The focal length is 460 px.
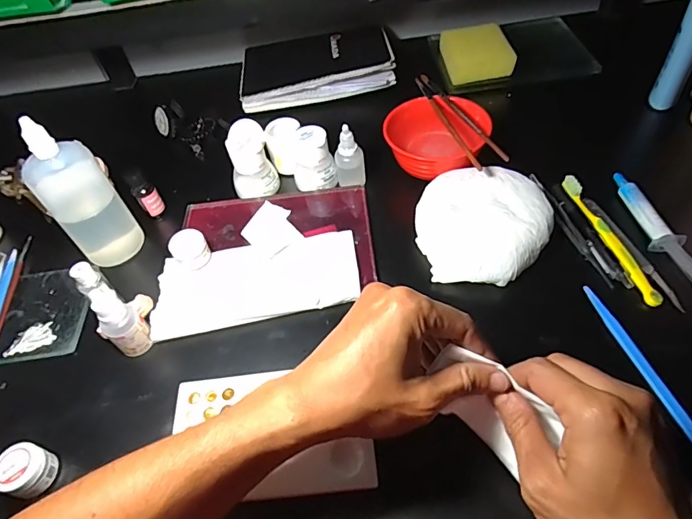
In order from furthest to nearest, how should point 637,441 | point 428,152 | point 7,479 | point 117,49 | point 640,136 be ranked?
1. point 117,49
2. point 640,136
3. point 428,152
4. point 7,479
5. point 637,441

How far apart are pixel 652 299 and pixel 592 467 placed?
21.9cm

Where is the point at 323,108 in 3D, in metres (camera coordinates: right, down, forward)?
(-0.031, -0.206, 0.623)

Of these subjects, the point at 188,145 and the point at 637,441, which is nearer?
the point at 637,441

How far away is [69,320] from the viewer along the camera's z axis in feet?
1.422

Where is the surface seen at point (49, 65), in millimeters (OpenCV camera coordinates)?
(-413, -271, 638)

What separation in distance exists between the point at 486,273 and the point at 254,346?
0.214 m

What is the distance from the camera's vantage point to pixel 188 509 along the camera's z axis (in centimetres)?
24.2

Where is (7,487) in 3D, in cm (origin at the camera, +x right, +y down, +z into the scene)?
(-23.6, 15.9, 32.0)

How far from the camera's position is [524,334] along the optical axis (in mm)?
397

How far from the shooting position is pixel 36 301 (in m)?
0.456

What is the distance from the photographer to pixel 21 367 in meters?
0.416

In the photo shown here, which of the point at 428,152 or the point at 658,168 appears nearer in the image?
the point at 428,152

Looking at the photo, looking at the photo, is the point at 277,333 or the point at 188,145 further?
the point at 188,145

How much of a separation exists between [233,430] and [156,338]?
19.6cm

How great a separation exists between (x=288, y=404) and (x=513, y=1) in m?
0.737

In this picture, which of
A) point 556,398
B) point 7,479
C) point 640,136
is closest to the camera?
point 556,398

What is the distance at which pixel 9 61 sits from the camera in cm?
58.5

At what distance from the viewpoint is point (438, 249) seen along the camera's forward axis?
16.88 inches

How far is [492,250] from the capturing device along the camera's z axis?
0.404 metres

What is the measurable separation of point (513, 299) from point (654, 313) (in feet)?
0.365

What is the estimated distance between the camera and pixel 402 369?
258mm
